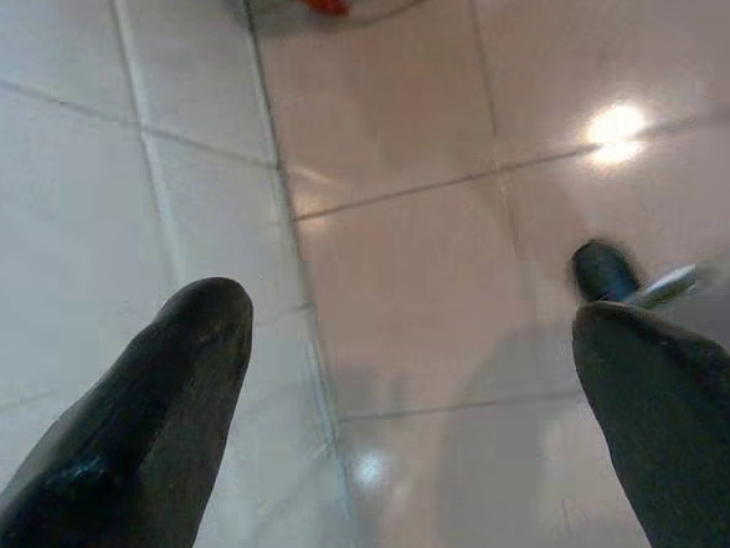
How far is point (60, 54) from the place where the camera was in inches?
14.52

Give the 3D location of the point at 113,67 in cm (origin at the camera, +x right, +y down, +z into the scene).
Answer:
(-20.6, -16.9, 42.1)

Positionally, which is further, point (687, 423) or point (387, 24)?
point (387, 24)

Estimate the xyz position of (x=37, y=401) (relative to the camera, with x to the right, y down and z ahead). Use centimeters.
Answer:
(-19.8, 7.7, 31.0)

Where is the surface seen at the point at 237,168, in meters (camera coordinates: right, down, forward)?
(-0.150, -0.125, 0.603)

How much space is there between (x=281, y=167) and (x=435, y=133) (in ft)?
0.715

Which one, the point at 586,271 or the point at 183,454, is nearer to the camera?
the point at 183,454

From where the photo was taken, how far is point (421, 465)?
27.70 inches

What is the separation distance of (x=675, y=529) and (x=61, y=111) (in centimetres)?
41.8

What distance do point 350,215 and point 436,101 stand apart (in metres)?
0.187

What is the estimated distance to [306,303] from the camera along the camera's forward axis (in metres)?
0.720

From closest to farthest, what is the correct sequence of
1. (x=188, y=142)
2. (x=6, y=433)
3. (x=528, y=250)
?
1. (x=6, y=433)
2. (x=188, y=142)
3. (x=528, y=250)

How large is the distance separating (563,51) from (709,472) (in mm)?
650

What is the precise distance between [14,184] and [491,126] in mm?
510

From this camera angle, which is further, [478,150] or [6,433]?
[478,150]

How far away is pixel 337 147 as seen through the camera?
0.690 meters

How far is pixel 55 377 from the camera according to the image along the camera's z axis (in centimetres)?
32.3

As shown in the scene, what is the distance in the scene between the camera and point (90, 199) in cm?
37.3

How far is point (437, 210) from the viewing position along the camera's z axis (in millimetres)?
664

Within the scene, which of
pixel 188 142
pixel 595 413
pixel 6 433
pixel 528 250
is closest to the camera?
pixel 595 413

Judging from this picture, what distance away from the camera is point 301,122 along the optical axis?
2.301 ft

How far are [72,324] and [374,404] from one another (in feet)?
1.485

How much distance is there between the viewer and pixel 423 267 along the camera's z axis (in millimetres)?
676
